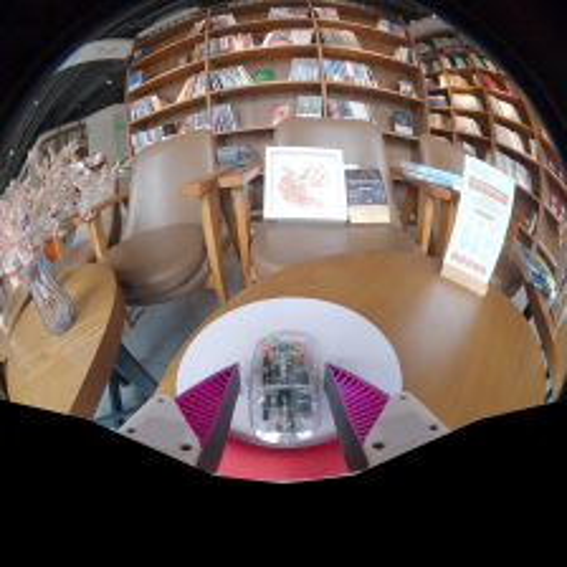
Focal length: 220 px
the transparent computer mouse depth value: 17.1 centimetres.
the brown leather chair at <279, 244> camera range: 63.3 centimetres.
